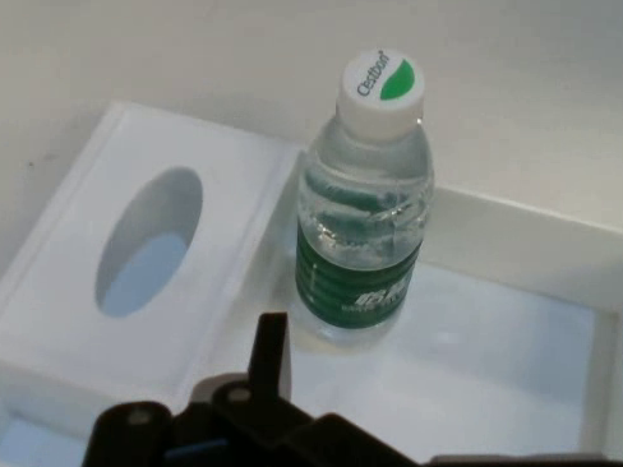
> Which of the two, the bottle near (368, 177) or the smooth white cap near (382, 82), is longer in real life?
the bottle
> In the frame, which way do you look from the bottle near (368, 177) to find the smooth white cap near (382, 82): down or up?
up
